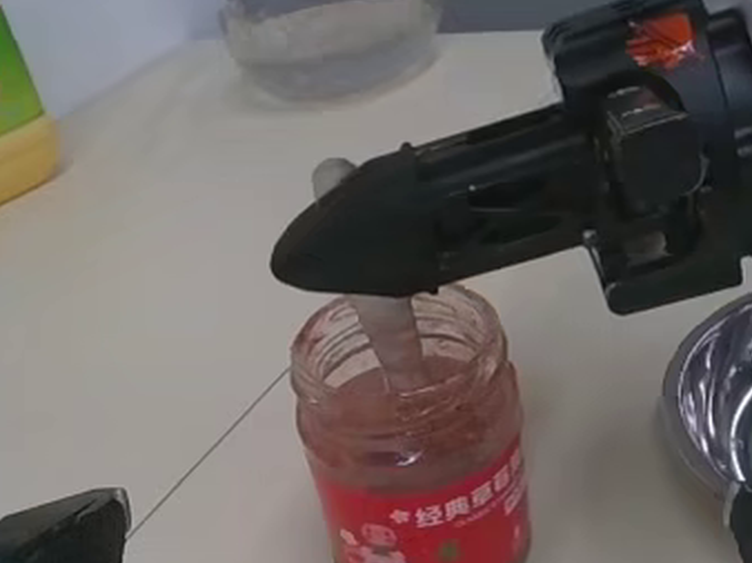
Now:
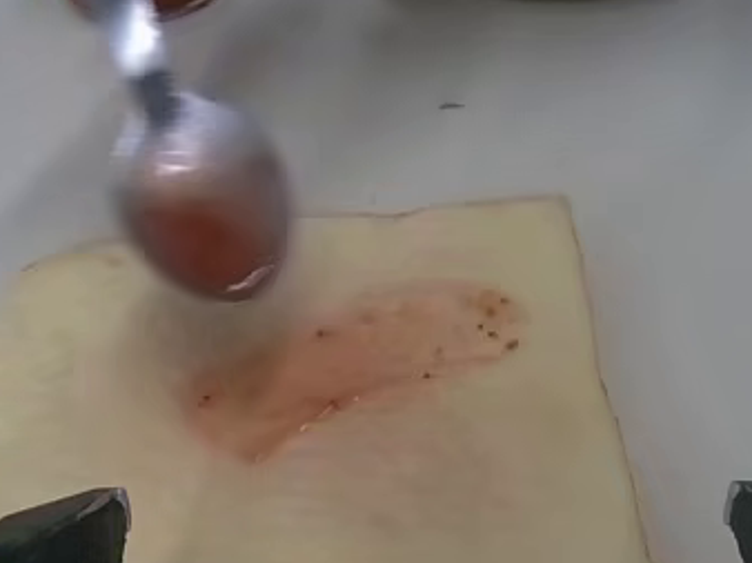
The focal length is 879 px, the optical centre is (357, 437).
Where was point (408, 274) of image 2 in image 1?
out of view
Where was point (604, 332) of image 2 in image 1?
out of view
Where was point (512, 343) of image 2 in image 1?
out of view
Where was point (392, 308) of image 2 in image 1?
out of view
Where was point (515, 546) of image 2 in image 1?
out of view
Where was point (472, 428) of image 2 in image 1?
out of view
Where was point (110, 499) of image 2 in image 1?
on the gripper
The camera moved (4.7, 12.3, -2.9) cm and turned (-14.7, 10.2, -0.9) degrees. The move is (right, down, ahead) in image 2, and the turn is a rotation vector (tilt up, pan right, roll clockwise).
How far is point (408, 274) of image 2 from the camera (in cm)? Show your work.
In image 1: out of view, so can't triangulate
Estimated depth ≈ 19.2 cm
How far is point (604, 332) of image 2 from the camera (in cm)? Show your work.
In image 1: out of view, so can't triangulate
Estimated depth ≈ 19.2 cm
